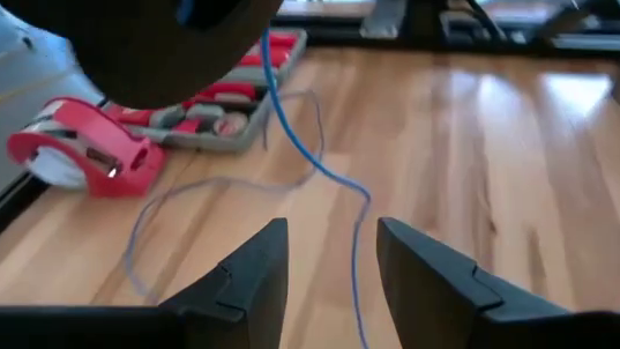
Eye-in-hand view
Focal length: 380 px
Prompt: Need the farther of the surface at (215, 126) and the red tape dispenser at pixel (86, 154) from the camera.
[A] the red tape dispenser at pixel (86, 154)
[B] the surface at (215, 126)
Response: B

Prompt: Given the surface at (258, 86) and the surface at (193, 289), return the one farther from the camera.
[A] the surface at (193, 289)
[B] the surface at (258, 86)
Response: B

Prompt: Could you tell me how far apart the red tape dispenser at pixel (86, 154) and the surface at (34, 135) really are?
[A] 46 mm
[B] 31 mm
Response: A

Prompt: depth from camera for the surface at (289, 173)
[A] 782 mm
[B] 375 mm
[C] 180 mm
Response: B

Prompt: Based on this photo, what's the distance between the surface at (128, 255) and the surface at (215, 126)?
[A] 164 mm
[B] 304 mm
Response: A

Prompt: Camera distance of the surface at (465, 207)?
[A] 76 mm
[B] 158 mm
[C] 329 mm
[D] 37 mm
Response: C

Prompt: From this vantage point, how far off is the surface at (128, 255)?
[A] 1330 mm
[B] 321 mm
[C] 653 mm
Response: B

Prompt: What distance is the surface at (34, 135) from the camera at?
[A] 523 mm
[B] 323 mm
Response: B

